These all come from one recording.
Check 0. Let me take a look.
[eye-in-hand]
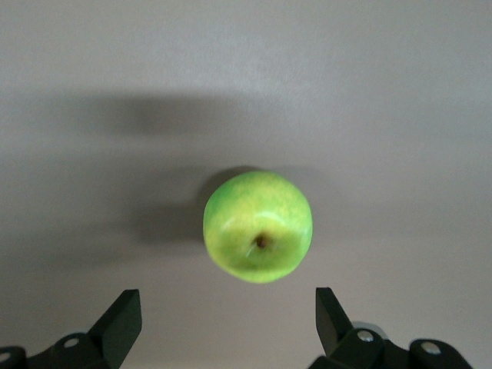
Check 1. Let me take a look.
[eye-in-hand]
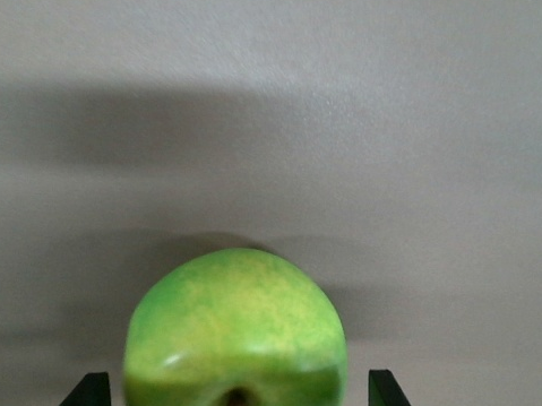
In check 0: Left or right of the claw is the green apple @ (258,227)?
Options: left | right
right
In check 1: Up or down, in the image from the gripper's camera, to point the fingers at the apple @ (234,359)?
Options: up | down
up
